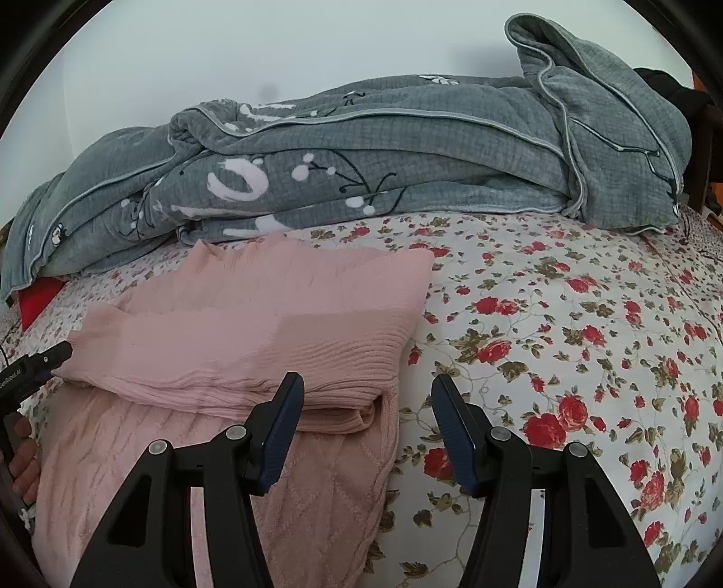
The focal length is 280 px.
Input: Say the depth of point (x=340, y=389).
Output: 127 millimeters
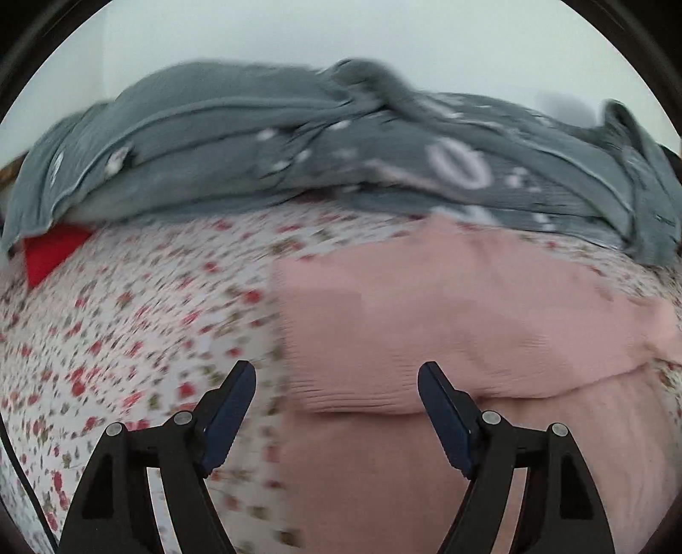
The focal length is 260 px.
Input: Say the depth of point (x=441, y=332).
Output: 189 millimeters
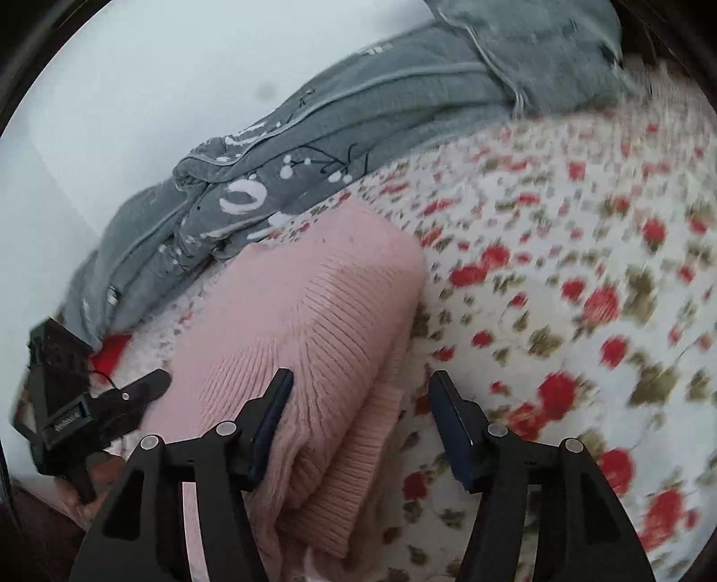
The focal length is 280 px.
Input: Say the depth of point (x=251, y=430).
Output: 76 millimeters
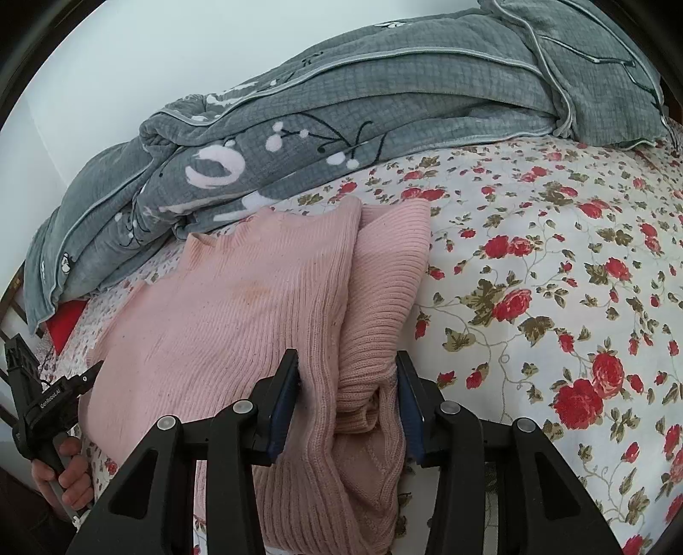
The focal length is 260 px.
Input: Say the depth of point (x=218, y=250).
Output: 276 millimeters
